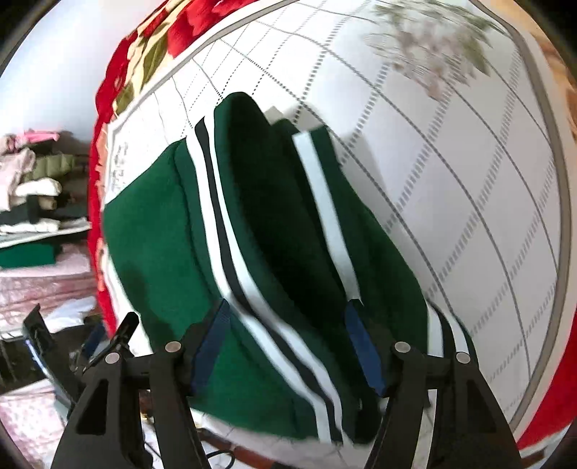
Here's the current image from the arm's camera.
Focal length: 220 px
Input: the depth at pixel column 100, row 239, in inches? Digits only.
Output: 17.9
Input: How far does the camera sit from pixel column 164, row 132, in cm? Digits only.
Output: 23.7
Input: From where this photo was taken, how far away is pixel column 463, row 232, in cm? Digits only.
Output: 10.1
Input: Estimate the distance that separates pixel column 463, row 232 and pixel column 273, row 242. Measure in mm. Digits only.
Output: 113
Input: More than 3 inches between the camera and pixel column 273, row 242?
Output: Yes
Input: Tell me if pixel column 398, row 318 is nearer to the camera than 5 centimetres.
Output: No
